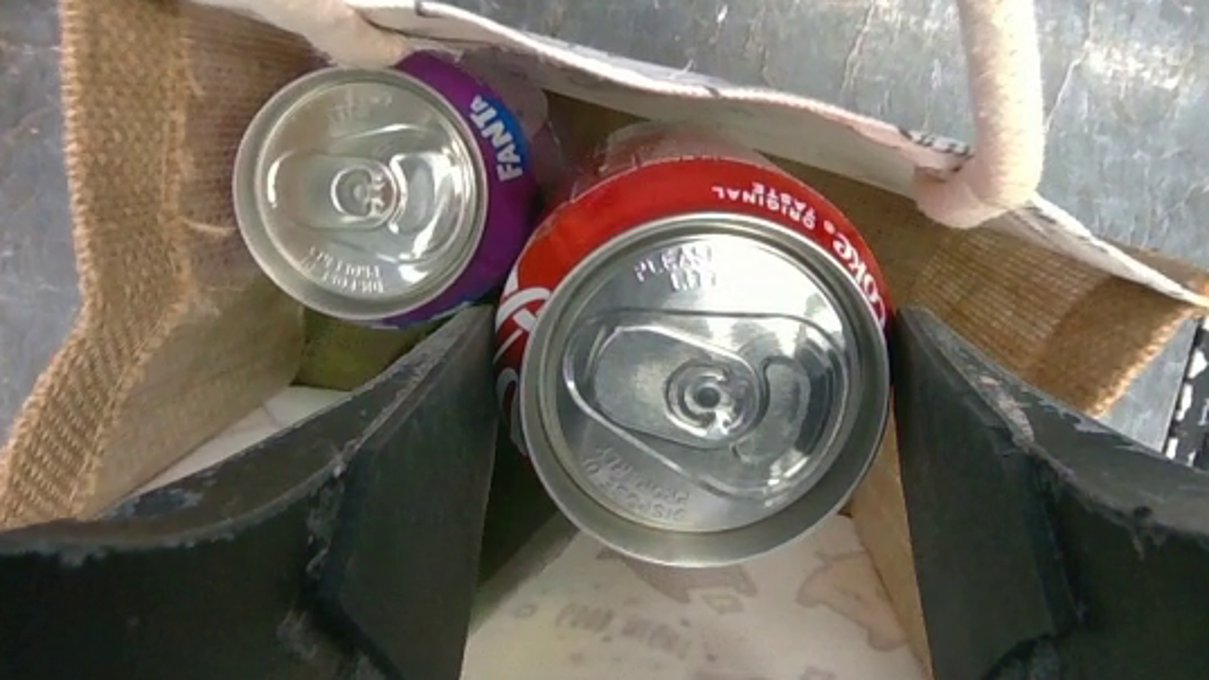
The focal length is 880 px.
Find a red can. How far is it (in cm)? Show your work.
Location: (694, 307)
Opposite edges: (585, 528), (808, 186)
Size in pixels = sqrt((808 - 585)**2 + (528 - 186)**2) = 408 px
Real size ~ 6.0 cm
Distance from the camera = focal length * real size / size in pixels = 880 * 6.0 / 408 = 12.9 cm
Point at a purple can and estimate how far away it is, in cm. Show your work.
Location: (386, 188)
Opposite edges: (237, 218), (532, 170)
Size in pixels = sqrt((532 - 237)**2 + (218 - 170)**2) = 299 px
Real size ~ 6.1 cm
Distance from the camera = focal length * real size / size in pixels = 880 * 6.1 / 299 = 18.0 cm
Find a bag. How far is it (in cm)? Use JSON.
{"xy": [190, 30], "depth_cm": 16.3}
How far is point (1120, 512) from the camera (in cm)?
6.8
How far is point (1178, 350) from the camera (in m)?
0.310
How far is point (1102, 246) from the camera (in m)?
0.153
